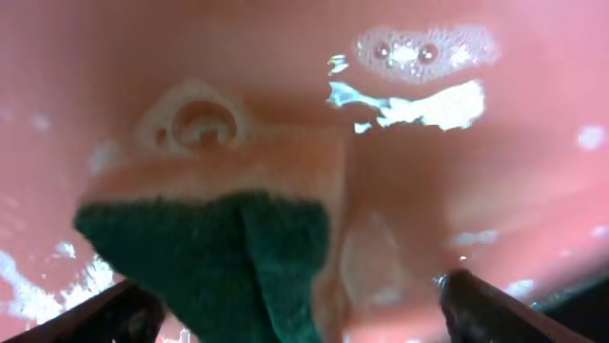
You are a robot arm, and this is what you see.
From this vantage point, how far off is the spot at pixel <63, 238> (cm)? 8.0
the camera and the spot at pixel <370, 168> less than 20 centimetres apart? yes
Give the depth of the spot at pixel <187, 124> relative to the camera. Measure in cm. 7.3
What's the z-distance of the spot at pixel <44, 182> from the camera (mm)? 73
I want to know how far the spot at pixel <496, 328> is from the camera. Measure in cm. 7.0
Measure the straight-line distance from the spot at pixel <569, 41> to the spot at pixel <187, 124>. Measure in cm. 8.5
